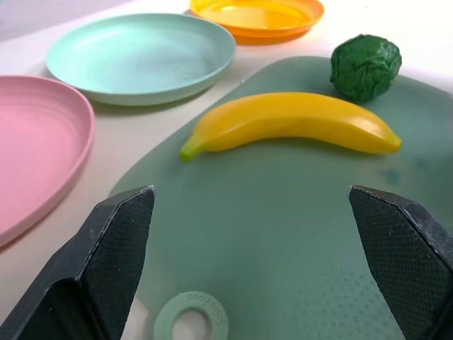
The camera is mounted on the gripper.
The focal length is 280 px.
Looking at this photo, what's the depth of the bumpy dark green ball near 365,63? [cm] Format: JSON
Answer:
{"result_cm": 23.0}
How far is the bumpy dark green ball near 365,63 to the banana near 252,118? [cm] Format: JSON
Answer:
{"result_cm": 11.3}
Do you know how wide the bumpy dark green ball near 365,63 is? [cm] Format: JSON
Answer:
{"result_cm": 5.6}
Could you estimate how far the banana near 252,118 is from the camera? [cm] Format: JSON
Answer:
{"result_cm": 20.2}
